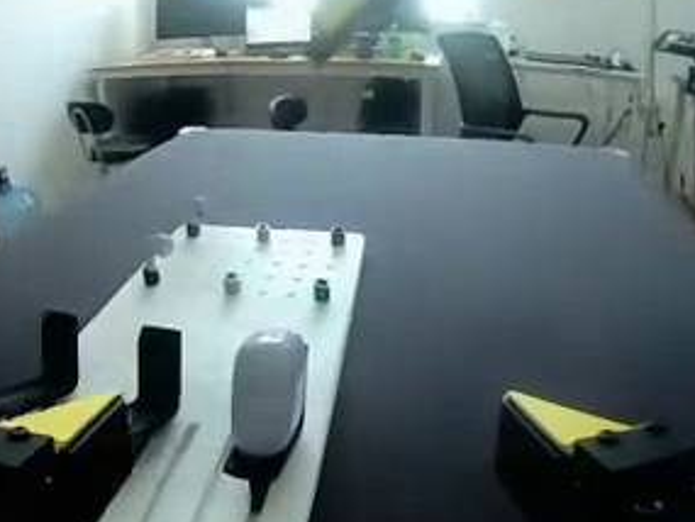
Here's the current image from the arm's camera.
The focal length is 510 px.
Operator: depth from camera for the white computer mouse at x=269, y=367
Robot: I'd estimate 180mm.
